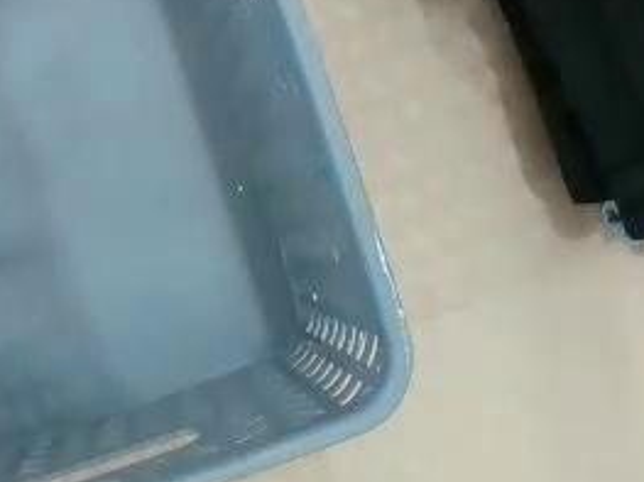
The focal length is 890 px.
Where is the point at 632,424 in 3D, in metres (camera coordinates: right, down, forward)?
(0.156, 0.087, 0.416)

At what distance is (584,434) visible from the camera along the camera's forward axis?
41.1 centimetres

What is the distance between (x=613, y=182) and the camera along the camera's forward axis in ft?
1.176

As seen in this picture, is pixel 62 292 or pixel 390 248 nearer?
pixel 62 292

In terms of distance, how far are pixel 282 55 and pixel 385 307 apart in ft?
0.278

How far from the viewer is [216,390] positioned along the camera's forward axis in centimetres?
35.5

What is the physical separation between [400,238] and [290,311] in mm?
60

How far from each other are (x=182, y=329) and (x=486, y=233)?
0.143m

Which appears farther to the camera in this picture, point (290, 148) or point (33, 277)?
point (33, 277)

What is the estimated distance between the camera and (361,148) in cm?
39.1

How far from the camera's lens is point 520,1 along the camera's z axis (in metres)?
0.358

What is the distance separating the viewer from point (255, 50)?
0.305 meters

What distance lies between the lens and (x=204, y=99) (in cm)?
37.6

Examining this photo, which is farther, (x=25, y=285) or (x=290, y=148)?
(x=25, y=285)

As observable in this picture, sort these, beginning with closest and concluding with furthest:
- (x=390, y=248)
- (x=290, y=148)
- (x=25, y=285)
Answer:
(x=290, y=148), (x=25, y=285), (x=390, y=248)

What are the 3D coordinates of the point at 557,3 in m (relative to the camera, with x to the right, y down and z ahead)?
(0.097, -0.099, 0.349)

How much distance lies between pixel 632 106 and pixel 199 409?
0.697 feet

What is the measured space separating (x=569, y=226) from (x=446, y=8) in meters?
0.116

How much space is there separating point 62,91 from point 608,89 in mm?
227

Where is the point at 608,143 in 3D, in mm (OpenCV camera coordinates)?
(119, -43, 355)

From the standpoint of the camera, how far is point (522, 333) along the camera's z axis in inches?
15.93

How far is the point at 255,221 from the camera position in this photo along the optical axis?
380 mm

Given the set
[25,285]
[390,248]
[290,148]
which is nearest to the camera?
[290,148]
